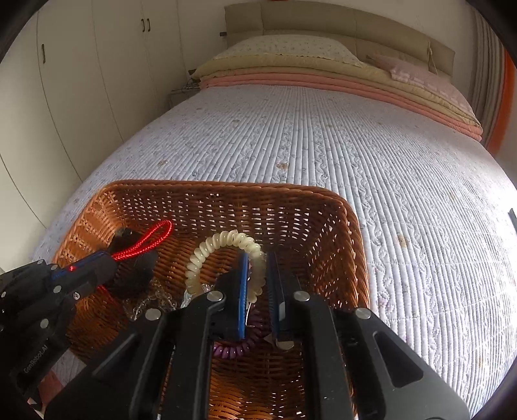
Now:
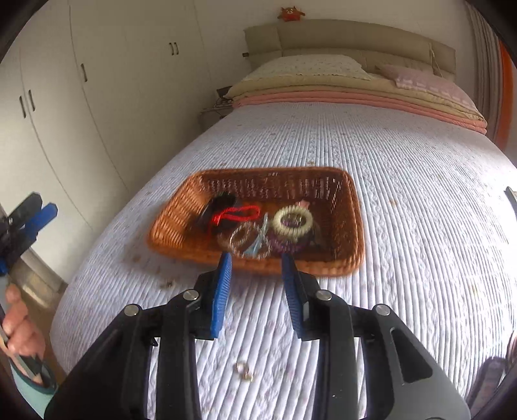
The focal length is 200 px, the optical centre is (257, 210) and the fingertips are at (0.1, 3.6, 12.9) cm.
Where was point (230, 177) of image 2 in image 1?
[148, 196]
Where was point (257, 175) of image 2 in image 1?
[187, 194]
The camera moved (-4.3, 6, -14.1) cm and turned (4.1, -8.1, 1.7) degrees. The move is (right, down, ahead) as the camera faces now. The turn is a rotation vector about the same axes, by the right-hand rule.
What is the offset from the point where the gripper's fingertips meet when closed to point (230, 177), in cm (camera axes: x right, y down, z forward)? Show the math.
Same point in image 1: (148, 196)
Lens distortion: too large to triangulate
Depth ≈ 35.4 cm
Right of the camera = (x - centre x) · depth / focal length = (230 - 257) · 35.4 / 200 = -4.8 cm
Down from the camera = (y - centre y) · depth / focal length = (177 - 210) · 35.4 / 200 = -5.8 cm
From the fingertips = (right, down, depth) - fingertips = (-4.8, -5.8, 35.4) - (0.1, 3.6, 12.9) = (-4.9, -9.4, 22.5) cm
Between the fingers? no
